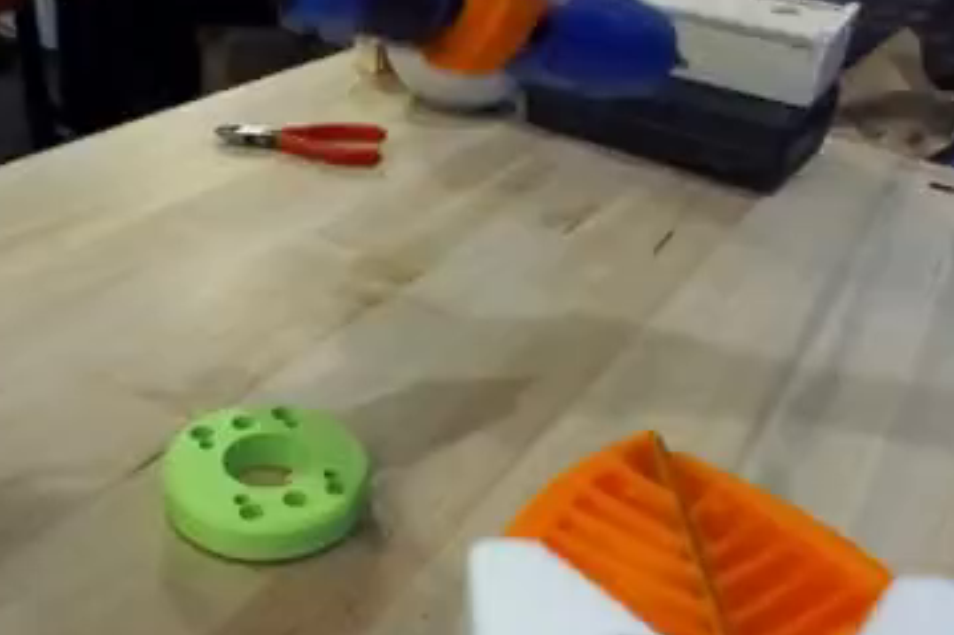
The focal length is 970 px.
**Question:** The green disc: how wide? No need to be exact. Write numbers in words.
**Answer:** Eight centimetres.

